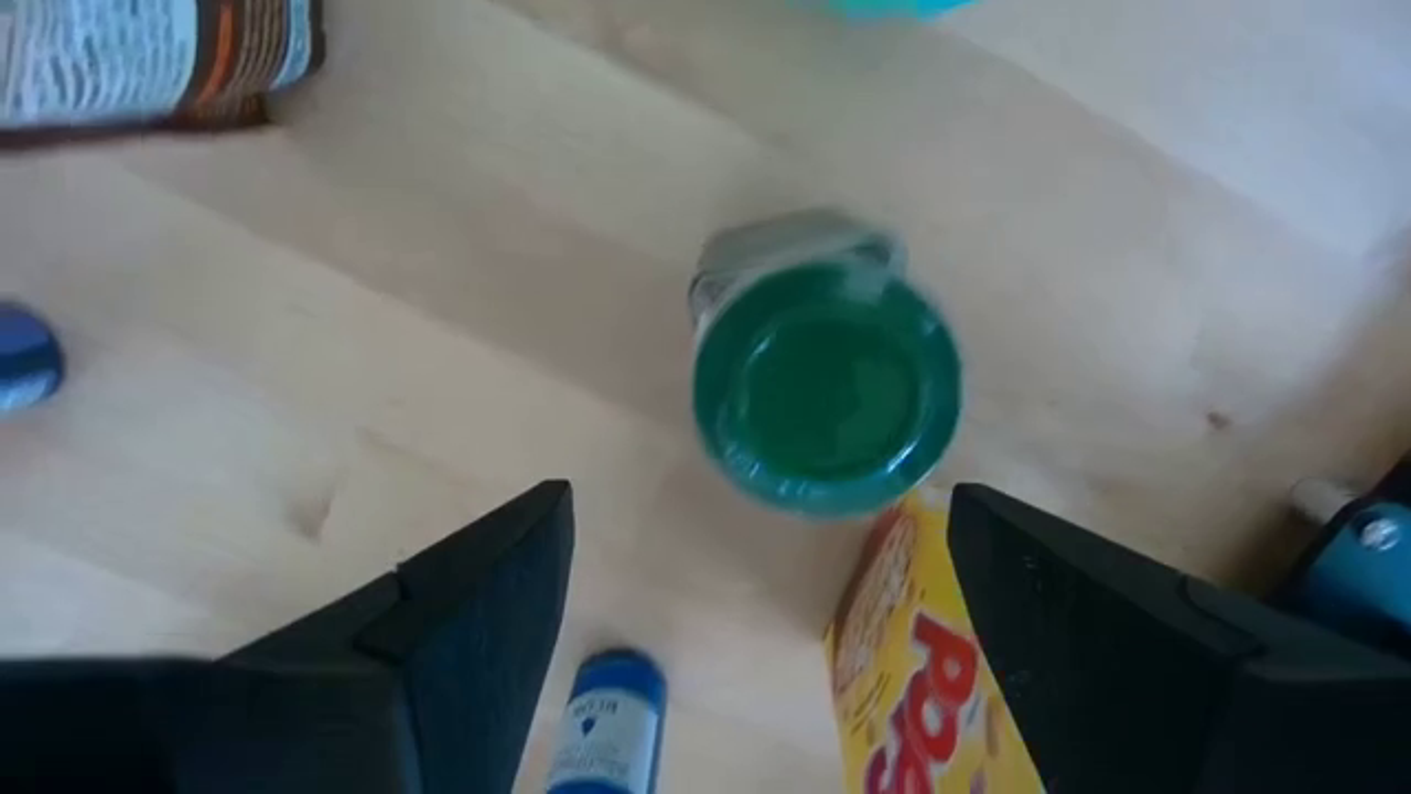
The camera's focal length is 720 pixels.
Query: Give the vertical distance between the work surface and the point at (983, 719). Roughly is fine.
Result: 0.09 meters
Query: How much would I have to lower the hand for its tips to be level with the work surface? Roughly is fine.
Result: 0.12 meters
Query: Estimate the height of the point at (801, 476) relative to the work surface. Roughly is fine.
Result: 0.11 meters
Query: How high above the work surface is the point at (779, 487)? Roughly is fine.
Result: 0.11 meters
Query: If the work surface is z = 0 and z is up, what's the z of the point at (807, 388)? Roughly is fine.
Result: 0.11 meters
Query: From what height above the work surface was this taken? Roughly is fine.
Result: 0.22 meters
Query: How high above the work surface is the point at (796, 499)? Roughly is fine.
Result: 0.11 meters
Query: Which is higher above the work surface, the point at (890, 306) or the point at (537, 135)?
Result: the point at (890, 306)
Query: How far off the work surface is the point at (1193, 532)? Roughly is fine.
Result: 0.00 meters
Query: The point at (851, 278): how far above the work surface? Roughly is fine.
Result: 0.11 meters
